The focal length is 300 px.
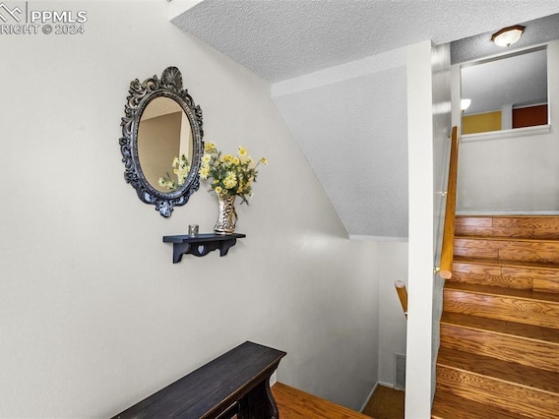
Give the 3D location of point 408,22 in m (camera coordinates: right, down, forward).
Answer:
(0.67, -0.97, 1.56)

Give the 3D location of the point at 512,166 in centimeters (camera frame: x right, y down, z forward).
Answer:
(283, -52, 366)

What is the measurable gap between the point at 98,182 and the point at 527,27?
4.08m

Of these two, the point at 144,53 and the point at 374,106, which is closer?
the point at 144,53

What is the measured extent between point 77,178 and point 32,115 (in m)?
0.25

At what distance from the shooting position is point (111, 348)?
1.27 metres

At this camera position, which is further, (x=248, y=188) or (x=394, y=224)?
(x=394, y=224)

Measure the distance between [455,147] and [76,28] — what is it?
2767mm

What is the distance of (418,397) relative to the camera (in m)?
1.70

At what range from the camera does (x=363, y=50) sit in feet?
6.03

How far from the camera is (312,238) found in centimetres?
275

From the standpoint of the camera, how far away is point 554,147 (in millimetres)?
3439

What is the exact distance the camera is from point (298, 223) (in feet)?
8.32

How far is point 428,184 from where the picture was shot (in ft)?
5.56

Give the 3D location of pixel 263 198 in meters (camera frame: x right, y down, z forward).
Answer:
(-0.12, -0.08, 2.13)

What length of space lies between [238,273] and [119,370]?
82 cm

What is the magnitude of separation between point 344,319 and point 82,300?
281cm

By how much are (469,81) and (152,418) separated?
4.76 m

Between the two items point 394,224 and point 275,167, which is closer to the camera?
point 275,167

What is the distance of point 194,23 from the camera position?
1545 millimetres

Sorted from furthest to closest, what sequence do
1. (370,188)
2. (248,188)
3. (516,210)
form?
1. (516,210)
2. (370,188)
3. (248,188)

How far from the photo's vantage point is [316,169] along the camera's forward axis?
2736 mm

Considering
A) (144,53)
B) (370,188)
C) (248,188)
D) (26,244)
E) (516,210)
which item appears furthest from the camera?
(516,210)
